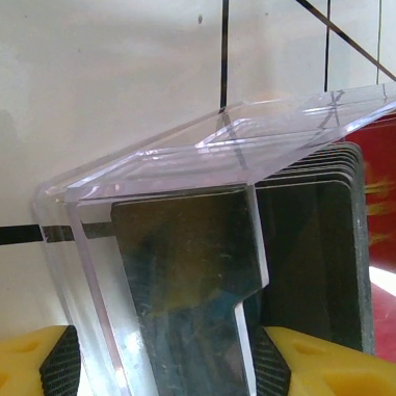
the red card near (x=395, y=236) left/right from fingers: Right 0.06 meters
